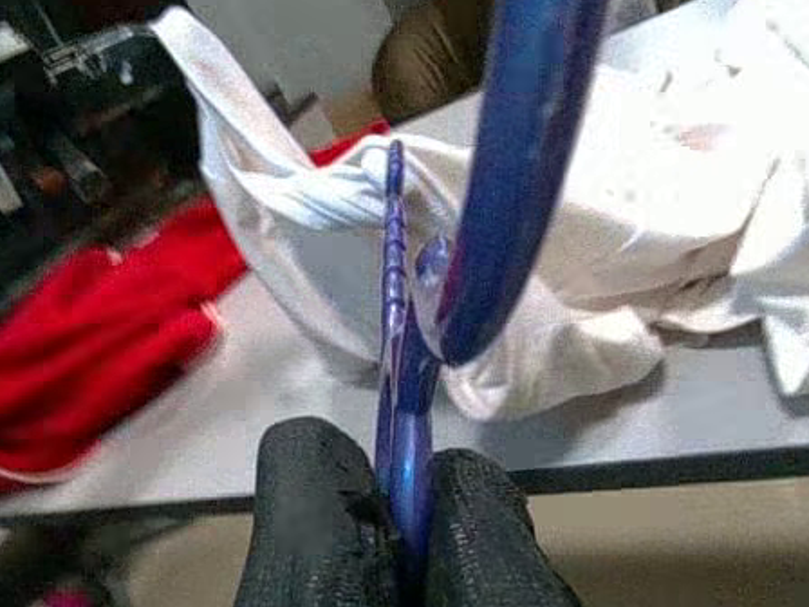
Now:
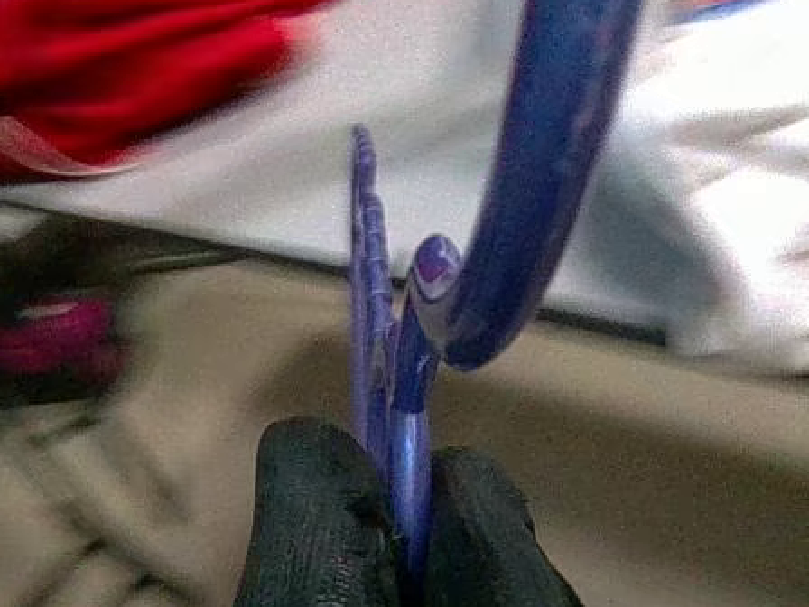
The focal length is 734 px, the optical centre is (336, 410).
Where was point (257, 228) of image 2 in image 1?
[201, 487]
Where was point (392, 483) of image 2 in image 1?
on the gripper
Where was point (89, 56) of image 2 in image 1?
[36, 386]
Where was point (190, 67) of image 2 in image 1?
[122, 373]
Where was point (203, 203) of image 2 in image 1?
[152, 478]
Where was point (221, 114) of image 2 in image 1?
[155, 402]
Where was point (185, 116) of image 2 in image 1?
[125, 411]
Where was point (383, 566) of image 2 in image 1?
on the gripper
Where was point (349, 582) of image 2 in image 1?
on the gripper
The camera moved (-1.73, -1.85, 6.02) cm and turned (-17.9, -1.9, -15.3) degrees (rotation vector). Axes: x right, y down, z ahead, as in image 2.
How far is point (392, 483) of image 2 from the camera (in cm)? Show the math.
In image 1: it moves with the camera, so can't triangulate
Estimated depth ≈ 8.2 cm
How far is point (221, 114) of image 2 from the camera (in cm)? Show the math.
In image 1: (155, 402)
Lens distortion: small
Corrected for the turn = (155, 402) rotated by (17.9, 1.9, 15.3) degrees = (211, 119)
Parallax in x = 211 − 221 = -10 px
Pixels from centre = 211 − 336 = -125 px
Depth = (focal length × move right − pixels from centre × move ahead) / parallax = (734 × (-1.73) − (-125) × 6.02) / (-10) = (-1269.82 − (-752.5)) / (-10) = -517.32 / (-10) = 51.7 cm
